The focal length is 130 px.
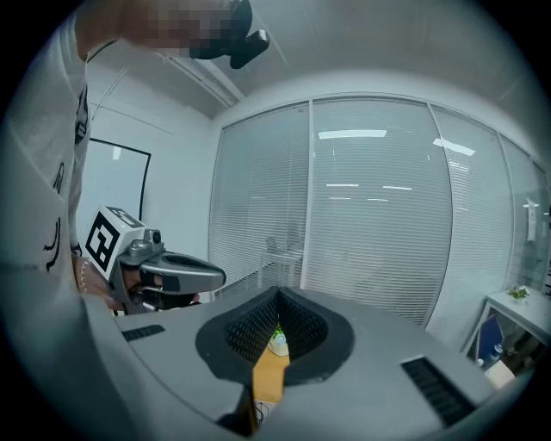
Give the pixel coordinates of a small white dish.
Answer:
[277, 342]

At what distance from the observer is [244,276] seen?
1.185 m

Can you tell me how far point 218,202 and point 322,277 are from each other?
1.311m

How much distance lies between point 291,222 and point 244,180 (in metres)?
0.679

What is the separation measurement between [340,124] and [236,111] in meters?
1.458

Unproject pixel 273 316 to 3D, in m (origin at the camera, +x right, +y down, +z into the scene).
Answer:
(-0.003, 0.076, 0.090)

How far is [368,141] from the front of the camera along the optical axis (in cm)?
81.3

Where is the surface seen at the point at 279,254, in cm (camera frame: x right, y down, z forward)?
(1.4, 28.1, 105.4)

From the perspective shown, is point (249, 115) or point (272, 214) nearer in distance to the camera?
point (272, 214)

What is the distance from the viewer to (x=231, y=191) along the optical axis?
4.440ft

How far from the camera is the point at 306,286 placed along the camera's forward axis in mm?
923

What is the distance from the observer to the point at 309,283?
3.004 feet

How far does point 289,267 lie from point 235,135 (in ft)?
5.342

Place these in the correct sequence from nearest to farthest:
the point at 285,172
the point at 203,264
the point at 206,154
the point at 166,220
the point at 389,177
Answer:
1. the point at 203,264
2. the point at 389,177
3. the point at 285,172
4. the point at 166,220
5. the point at 206,154

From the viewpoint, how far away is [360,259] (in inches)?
30.95

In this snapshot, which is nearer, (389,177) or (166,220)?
(389,177)

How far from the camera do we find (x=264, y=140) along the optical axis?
1.226 m

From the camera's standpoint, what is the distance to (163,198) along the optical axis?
3.888 ft
